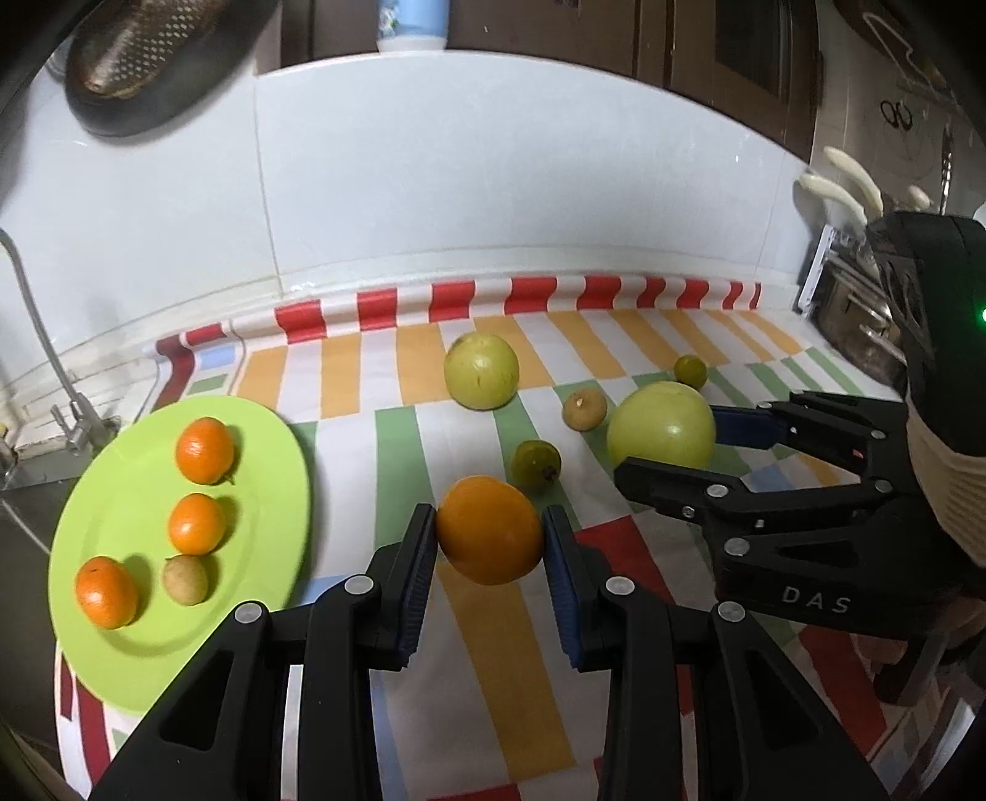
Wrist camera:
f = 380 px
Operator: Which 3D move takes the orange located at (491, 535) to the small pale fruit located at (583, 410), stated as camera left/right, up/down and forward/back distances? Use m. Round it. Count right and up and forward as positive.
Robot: (0.06, 0.04, 0.12)
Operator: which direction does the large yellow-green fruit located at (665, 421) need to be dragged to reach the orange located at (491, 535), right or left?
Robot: left
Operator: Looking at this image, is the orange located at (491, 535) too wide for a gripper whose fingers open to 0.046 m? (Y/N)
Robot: N.
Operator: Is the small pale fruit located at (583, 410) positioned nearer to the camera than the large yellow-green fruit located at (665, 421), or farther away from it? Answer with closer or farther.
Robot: farther
